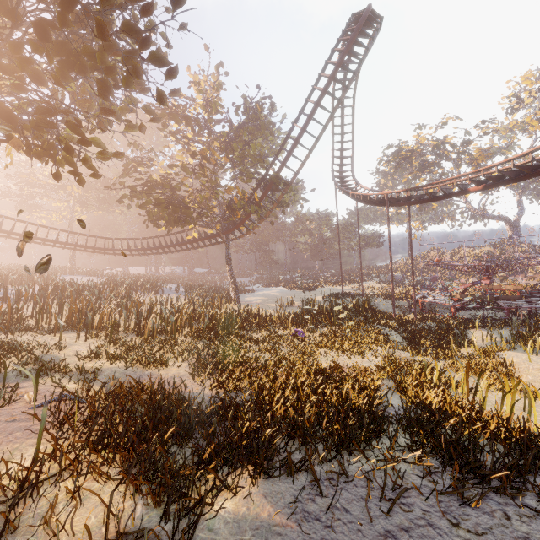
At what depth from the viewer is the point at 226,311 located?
18859 mm

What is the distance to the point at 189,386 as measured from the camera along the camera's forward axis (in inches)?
269

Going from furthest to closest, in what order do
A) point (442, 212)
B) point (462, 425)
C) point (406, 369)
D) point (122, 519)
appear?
point (442, 212)
point (406, 369)
point (462, 425)
point (122, 519)

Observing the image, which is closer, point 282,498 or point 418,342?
point 282,498

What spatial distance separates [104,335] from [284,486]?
10.3m

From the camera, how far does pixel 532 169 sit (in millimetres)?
13320

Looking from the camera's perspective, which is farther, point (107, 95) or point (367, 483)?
point (107, 95)

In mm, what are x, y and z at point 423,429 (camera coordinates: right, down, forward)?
(2934, 3047, 5145)

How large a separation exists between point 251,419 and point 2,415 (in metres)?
4.47

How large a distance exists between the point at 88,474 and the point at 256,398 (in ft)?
10.2

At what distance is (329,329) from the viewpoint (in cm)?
1563

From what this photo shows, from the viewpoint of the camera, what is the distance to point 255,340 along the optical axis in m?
12.9

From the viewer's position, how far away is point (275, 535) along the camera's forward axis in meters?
3.00

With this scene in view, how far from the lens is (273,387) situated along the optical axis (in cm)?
678

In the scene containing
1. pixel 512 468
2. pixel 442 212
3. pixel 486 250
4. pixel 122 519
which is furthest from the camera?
pixel 442 212

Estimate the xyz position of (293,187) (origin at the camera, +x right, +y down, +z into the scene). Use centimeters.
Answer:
(197, -699, 2294)

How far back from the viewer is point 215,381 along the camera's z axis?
23.9ft

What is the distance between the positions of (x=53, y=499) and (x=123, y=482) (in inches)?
29.4

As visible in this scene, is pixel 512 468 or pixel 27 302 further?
pixel 27 302

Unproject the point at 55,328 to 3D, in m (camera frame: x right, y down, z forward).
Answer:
(-8.12, 2.22, 10.21)

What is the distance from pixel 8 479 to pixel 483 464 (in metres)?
6.60

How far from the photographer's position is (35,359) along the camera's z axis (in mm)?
7617

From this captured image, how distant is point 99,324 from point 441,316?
79.2ft
